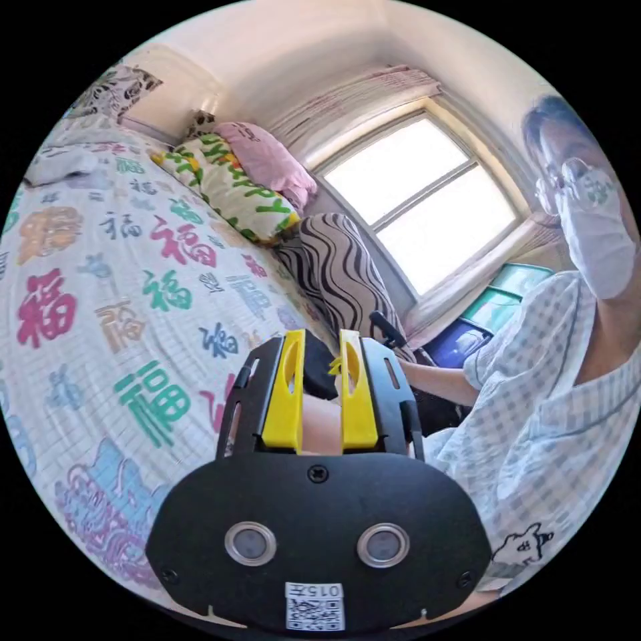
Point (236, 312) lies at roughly 42.7cm from the camera.
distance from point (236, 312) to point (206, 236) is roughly 31.5cm
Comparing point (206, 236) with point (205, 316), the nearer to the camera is point (205, 316).
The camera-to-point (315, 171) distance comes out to 129.4cm.
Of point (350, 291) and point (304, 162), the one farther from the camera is point (304, 162).
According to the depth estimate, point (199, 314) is 31.2cm from the camera.
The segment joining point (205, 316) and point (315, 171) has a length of 164.8cm.
